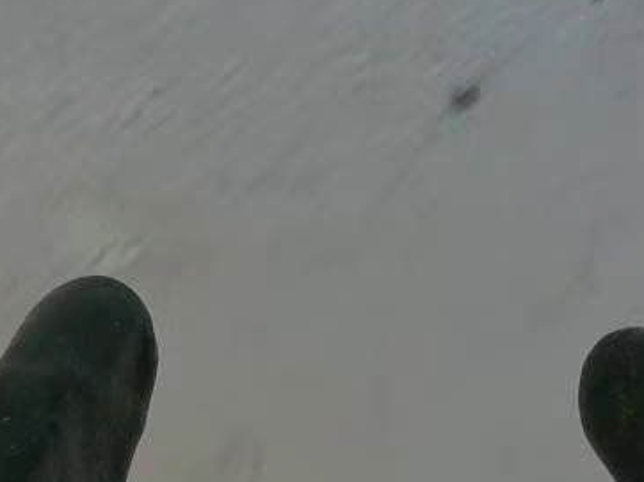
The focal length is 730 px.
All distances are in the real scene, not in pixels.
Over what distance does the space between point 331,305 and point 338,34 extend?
3.40 inches

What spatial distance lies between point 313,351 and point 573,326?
96 millimetres

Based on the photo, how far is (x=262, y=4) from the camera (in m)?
0.187

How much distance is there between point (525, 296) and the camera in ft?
0.821

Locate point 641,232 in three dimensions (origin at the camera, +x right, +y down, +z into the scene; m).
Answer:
(0.109, -0.003, 0.246)

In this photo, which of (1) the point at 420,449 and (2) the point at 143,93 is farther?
(1) the point at 420,449

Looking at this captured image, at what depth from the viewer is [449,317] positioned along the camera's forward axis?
0.249 m

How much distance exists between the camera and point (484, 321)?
252 mm

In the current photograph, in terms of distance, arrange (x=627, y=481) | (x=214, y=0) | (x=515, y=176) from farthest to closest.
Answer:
1. (x=515, y=176)
2. (x=214, y=0)
3. (x=627, y=481)

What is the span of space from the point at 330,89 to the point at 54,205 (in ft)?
0.272

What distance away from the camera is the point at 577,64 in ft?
0.692

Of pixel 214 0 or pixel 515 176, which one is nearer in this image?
pixel 214 0

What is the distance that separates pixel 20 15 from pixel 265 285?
0.331ft

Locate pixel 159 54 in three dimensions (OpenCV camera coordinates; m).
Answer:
(-0.041, -0.047, 0.188)

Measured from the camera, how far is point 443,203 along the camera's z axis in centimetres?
22.6

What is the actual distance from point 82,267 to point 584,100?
0.513 feet

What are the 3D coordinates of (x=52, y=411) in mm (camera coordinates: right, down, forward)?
(-26, 16, 68)

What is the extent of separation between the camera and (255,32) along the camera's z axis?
19.0cm

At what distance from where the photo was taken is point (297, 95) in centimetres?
20.0

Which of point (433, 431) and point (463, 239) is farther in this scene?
point (433, 431)

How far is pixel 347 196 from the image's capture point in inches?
8.61

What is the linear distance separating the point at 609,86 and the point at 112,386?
0.183m

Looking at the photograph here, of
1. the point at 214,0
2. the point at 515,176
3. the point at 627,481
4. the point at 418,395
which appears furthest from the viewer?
the point at 418,395
